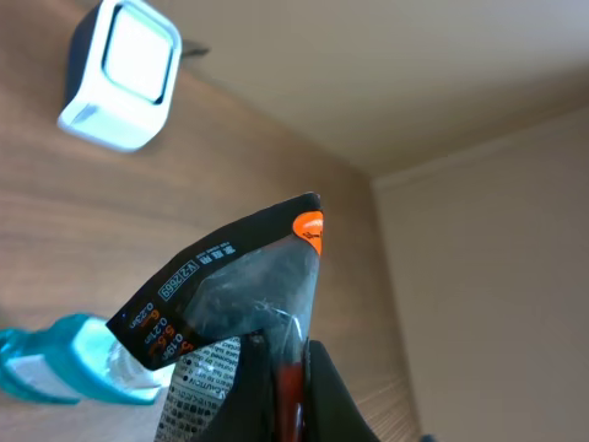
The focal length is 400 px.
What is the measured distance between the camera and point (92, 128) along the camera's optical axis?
38.7cm

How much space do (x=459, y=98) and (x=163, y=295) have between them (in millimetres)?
751

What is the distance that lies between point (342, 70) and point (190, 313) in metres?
0.585

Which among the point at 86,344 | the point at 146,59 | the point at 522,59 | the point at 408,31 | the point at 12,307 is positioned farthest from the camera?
the point at 522,59

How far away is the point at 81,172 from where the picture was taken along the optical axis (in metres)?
0.386

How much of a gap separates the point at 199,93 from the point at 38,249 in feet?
1.054

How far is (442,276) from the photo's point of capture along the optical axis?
0.924m

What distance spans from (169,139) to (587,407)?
2.903 feet

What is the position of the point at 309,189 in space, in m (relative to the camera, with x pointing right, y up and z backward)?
(0.029, 0.060, -0.767)

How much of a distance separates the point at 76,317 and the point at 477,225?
2.853ft

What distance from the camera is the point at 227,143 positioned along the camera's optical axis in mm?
591

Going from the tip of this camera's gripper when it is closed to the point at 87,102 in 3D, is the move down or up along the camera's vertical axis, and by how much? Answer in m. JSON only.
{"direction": "up", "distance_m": 0.141}

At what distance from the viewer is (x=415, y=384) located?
910 millimetres

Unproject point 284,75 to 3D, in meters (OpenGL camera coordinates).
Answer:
(-0.016, 0.224, -0.613)

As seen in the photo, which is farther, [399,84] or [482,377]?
[482,377]

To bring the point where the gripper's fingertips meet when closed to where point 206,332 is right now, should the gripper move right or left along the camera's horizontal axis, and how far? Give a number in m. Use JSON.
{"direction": "left", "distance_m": 0.021}

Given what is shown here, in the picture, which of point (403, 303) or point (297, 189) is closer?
point (297, 189)

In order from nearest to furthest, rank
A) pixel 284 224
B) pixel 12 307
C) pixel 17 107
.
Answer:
pixel 284 224, pixel 12 307, pixel 17 107

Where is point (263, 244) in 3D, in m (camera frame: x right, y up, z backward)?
(-0.008, -0.006, -0.107)

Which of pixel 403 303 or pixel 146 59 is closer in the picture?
pixel 146 59

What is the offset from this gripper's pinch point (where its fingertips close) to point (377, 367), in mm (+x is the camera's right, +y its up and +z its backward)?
(169, -263, -709)

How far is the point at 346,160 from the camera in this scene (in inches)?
37.37

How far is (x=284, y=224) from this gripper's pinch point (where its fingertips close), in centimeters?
3.6

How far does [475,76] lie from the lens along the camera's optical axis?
26.38 inches

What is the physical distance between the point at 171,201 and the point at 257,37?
9.78 inches

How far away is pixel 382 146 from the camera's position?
35.17 inches

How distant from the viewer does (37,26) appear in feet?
1.268
